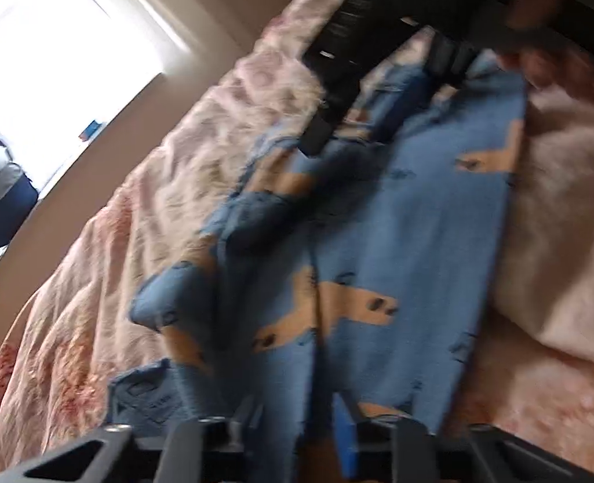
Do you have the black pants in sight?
no
